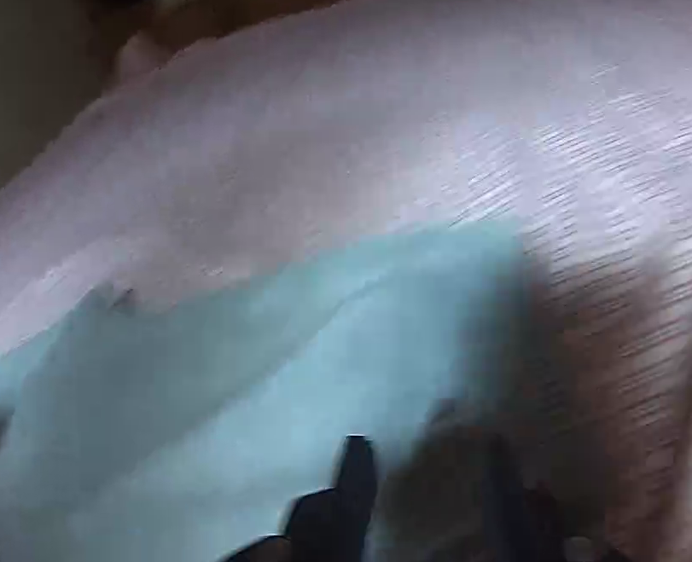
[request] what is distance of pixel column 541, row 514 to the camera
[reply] about 8.2 cm
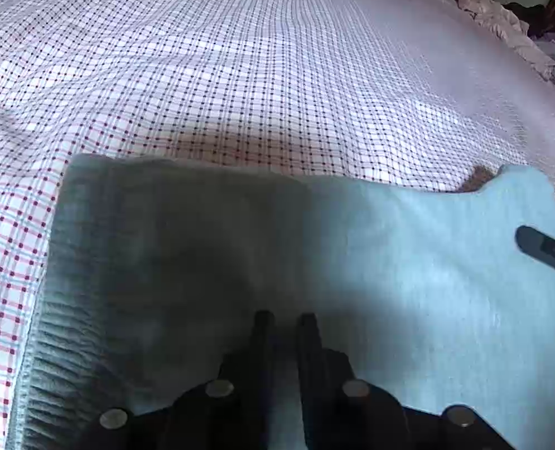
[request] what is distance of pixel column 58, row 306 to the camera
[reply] about 11.3 cm
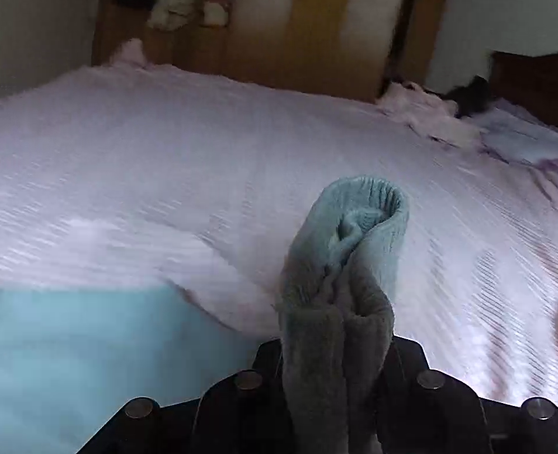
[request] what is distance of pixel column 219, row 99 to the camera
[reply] about 103.3 cm
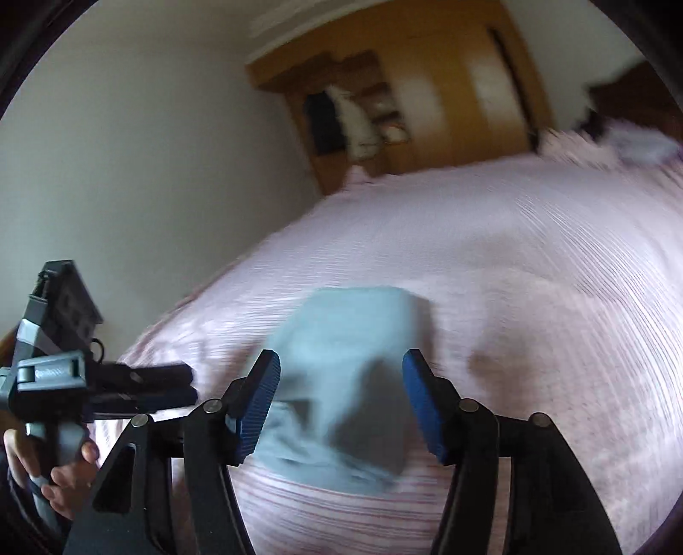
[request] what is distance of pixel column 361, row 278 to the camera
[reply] about 40.5 cm
